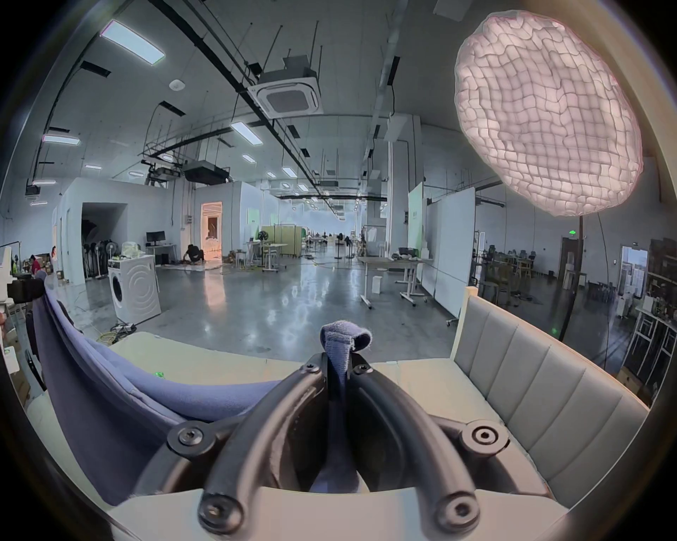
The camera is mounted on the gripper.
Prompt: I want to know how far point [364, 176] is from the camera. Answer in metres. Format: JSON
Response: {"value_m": 6.981}

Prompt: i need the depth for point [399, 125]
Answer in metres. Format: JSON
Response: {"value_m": 3.276}

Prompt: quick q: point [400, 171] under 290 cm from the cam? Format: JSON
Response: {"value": false}

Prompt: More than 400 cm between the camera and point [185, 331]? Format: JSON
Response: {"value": false}

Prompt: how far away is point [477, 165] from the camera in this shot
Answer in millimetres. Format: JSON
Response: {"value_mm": 5847}

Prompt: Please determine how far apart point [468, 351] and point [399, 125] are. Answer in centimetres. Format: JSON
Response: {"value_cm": 423.4}

